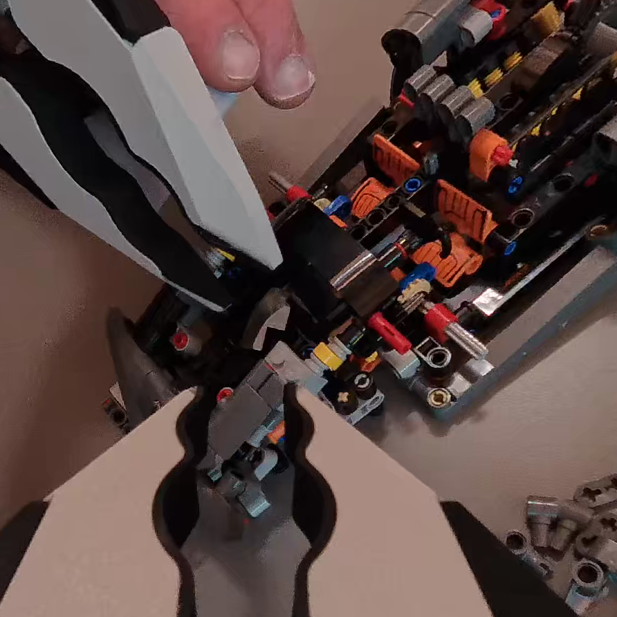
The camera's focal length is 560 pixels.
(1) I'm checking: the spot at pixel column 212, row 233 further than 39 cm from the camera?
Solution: Nope.
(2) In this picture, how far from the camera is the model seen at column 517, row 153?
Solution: 20.2 cm.
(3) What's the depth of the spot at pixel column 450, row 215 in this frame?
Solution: 21.0 cm.
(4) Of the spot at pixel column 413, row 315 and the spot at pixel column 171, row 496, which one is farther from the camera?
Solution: The spot at pixel column 413, row 315.
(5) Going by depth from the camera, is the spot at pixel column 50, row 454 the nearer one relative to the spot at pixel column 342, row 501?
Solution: Nope.
